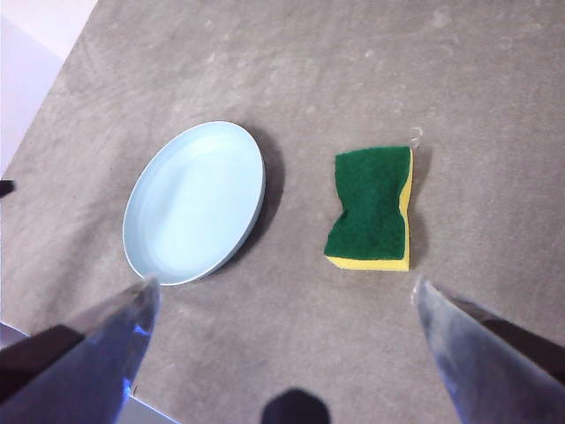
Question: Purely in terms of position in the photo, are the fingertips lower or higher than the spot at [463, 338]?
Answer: higher

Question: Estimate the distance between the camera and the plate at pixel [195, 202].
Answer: 18.6 inches

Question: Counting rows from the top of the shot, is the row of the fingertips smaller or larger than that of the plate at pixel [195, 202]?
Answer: larger

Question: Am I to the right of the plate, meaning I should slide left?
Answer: yep

